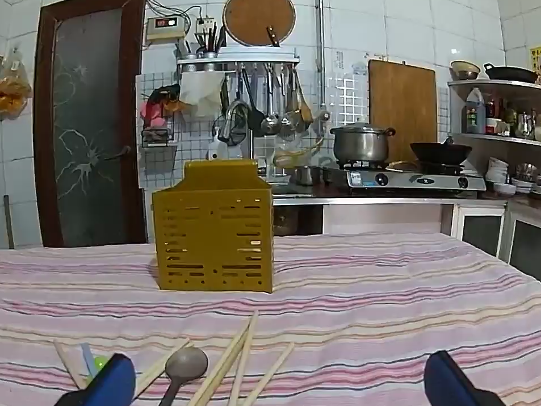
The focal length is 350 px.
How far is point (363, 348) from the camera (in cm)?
30.6
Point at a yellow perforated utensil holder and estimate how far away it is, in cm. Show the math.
Pixel: (212, 220)
Edges: (154, 225), (272, 225)
Size in the image = 272 - 154 = 118 px
Physical size: about 15.2 cm
Distance from the camera = focal length * physical size / size in the image = 350 * 15.2 / 118 = 45.1 cm
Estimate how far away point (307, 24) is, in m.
1.574
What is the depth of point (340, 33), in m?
1.608
